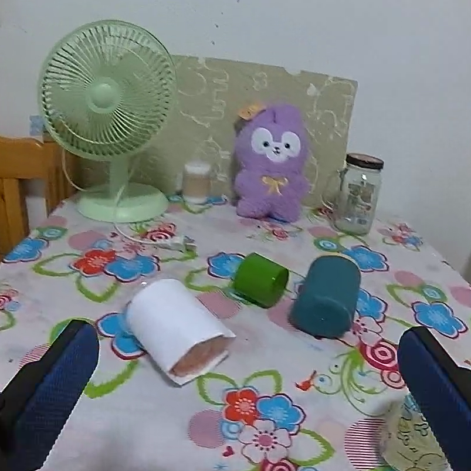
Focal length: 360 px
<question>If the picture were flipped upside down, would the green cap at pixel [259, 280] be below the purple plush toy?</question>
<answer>no</answer>
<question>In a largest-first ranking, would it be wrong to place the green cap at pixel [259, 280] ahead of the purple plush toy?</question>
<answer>yes</answer>
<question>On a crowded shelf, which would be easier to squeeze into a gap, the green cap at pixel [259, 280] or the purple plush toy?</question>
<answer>the green cap</answer>
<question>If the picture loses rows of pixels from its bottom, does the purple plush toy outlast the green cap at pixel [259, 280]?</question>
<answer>yes</answer>
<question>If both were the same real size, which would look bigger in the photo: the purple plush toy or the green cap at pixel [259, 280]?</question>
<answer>the green cap</answer>
